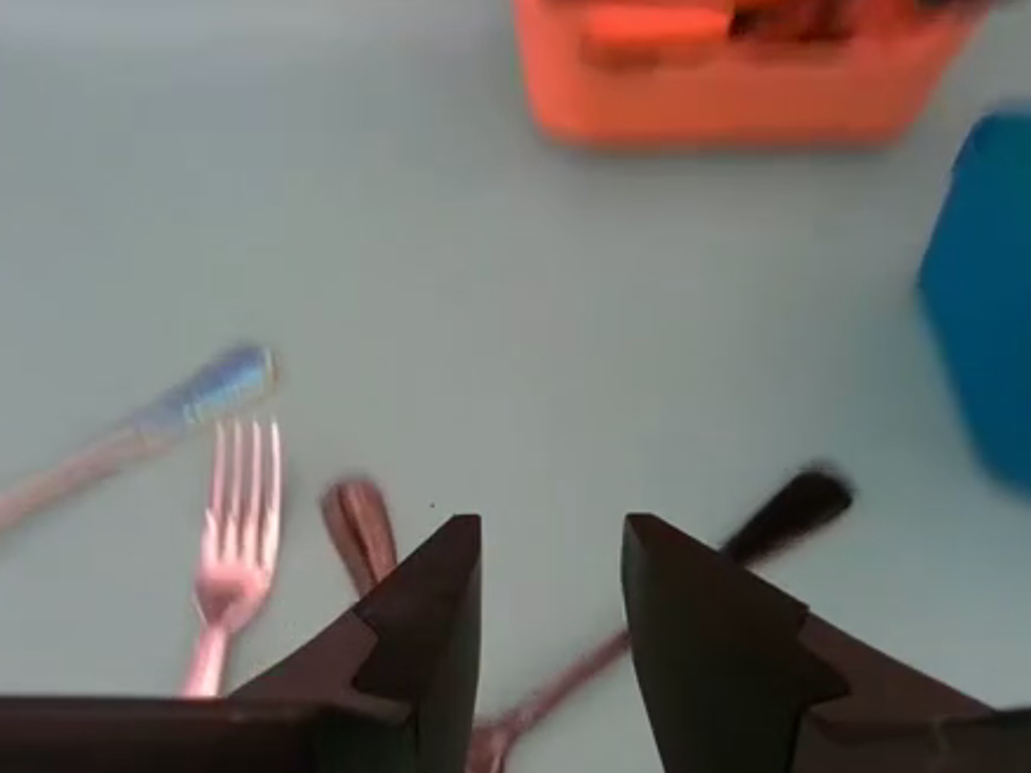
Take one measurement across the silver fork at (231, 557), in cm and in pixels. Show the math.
True size ≈ 2.5 cm
Edges: (200, 554), (275, 563)
Size in pixels = √((275 - 200)² + (563 - 554)²) = 76 px
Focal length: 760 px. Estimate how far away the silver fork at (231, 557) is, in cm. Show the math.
Depth = focal length · true size / size in pixels = 760 · 2.5 / 76 = 25.0 cm
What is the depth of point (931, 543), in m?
0.24
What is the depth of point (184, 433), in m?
0.28
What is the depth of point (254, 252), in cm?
32.7
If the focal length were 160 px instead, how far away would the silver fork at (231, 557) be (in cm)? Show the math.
Depth = focal length · true size / size in pixels = 160 · 2.5 / 76 = 5.3 cm
